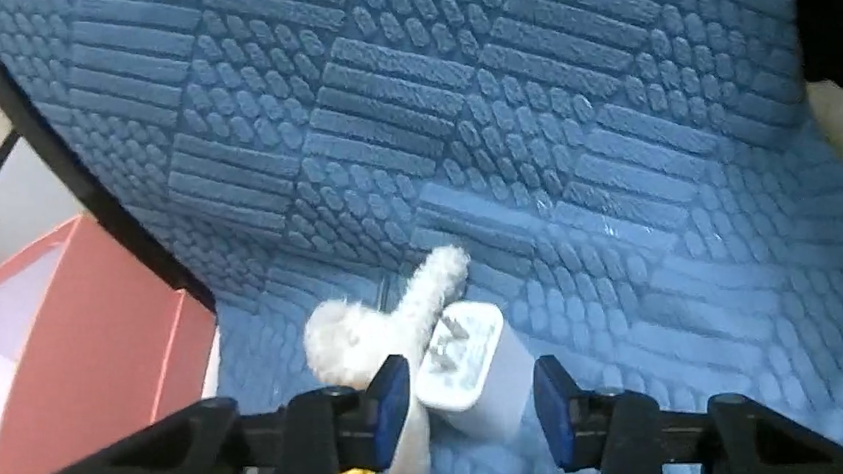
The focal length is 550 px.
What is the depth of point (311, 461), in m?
0.073
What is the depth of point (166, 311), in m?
0.302
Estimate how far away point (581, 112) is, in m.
0.238
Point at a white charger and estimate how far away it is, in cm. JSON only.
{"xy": [473, 374], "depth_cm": 19.8}
